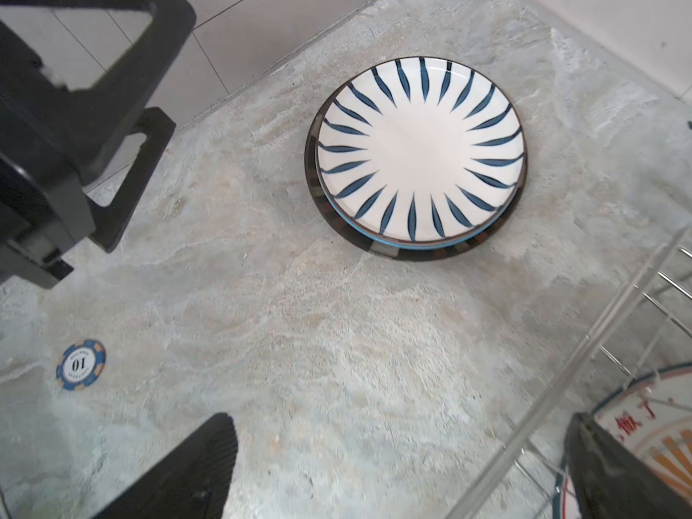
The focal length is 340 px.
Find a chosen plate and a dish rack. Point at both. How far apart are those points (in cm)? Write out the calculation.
Chosen plate: pixel (420, 153), depth: about 33.7 cm
Dish rack: pixel (518, 459), depth: about 27.0 cm
Gap in the image plane: about 25.1 cm
Depth gap = 33.7 - 27.0 = 6.7 cm
Total distance = sqrt(gap in the image plane^2 + depth gap^2) = sqrt(25.1^2 + 6.7^2) = 26.0 cm
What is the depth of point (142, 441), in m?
0.283
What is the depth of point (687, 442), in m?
0.219
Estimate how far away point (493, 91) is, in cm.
34.6
